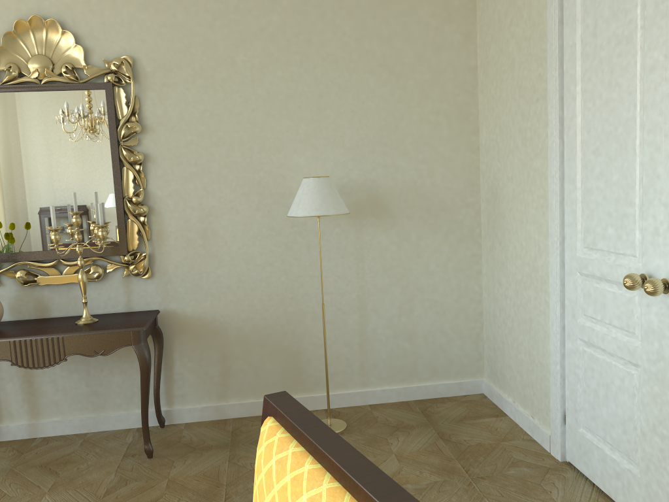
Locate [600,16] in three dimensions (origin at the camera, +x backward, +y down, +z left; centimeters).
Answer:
(-250, -101, -114)

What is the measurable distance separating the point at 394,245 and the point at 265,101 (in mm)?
1252

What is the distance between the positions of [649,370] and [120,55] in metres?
3.29

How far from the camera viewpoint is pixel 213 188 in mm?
3682

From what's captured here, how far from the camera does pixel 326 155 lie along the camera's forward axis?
3.76 meters

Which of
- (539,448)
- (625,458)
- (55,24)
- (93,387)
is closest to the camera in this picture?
(625,458)

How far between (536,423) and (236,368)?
188 centimetres

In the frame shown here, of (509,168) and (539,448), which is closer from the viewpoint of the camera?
(539,448)

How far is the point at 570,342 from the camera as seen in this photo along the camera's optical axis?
2908mm

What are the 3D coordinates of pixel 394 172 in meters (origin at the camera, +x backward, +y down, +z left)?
(-3.83, -0.52, -0.39)

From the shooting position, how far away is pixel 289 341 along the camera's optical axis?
3.85 metres

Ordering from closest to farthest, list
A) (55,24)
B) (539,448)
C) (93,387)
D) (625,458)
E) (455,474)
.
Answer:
(625,458)
(455,474)
(539,448)
(55,24)
(93,387)

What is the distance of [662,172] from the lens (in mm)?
2167

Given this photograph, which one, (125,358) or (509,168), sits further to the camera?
(125,358)

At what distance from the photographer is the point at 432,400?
397 centimetres

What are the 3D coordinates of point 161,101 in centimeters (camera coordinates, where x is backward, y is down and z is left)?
(-359, -92, 107)

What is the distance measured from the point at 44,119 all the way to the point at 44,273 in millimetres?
936

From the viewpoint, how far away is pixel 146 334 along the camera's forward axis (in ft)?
10.7

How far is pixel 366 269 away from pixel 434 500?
1.57 m

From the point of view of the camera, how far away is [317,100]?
3.71 metres

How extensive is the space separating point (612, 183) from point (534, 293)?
36.2 inches

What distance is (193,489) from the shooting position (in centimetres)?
294

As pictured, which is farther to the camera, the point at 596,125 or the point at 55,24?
the point at 55,24
